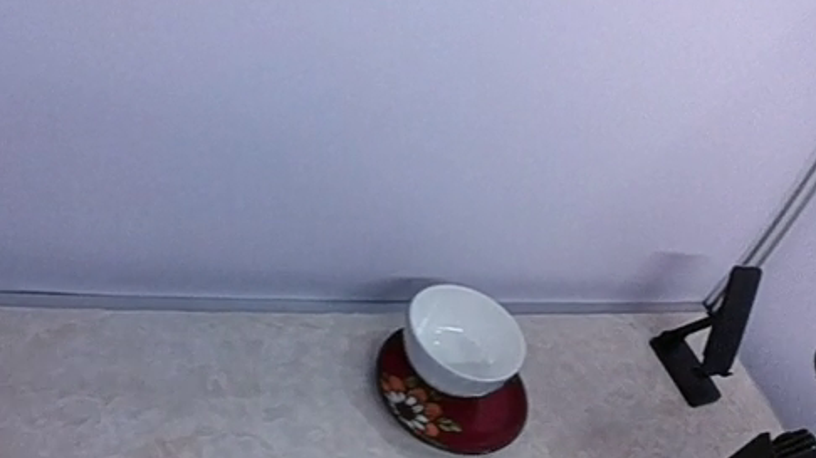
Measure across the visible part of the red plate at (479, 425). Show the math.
Physical size ≈ 15.1 cm
Edges: (376, 372), (520, 429)
Apparent size = sqrt((520 - 376)^2 + (429 - 372)^2) = 155 px
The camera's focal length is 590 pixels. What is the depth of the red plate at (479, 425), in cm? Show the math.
Distance = focal length * physical size / apparent size = 590 * 15.1 / 155 = 57.5 cm
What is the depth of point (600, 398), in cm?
63.7
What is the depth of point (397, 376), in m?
0.562
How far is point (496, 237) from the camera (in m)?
0.652
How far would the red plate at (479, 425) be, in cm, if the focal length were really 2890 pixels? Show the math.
Distance = focal length * physical size / apparent size = 2890 * 15.1 / 155 = 281.5 cm
